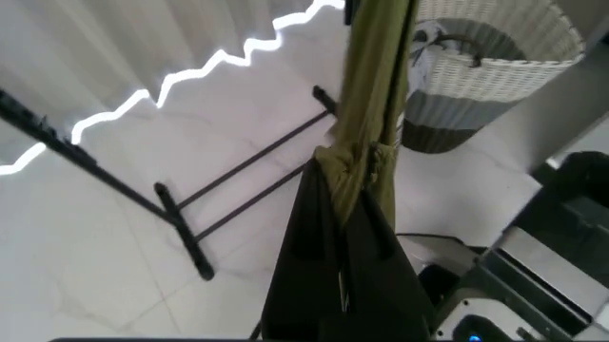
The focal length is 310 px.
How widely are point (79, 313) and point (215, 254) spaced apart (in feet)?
1.487

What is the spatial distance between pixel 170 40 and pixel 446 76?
102.5 centimetres

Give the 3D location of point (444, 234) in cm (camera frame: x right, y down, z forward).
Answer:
(45.0, 20.3, 97.6)

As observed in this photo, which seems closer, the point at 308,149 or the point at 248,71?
the point at 308,149

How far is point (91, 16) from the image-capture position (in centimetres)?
99.2

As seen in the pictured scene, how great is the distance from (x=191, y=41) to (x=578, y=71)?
5.178 ft

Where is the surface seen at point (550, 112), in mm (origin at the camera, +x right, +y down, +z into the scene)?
(945, -222, 1168)

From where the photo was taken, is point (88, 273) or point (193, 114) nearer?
point (88, 273)

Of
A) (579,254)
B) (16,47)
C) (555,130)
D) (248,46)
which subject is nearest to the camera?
(579,254)

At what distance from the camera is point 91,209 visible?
110.4cm

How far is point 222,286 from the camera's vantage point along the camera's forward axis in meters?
0.950

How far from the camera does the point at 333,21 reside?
1.496 metres

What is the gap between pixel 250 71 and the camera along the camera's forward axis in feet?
4.492

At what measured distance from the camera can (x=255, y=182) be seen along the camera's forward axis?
110.8 cm

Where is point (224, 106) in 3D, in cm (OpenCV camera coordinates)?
(-33.1, -26.7, 128.5)

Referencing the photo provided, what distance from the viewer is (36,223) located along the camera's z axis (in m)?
1.093

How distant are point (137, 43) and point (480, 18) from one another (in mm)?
1187

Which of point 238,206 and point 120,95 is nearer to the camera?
point 238,206

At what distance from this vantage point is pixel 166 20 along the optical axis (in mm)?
1144

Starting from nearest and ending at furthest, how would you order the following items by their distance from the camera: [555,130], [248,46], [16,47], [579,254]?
[579,254] < [16,47] < [555,130] < [248,46]

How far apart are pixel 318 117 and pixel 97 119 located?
0.916m

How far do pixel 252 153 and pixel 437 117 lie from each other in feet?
2.132

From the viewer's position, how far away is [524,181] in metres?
1.043
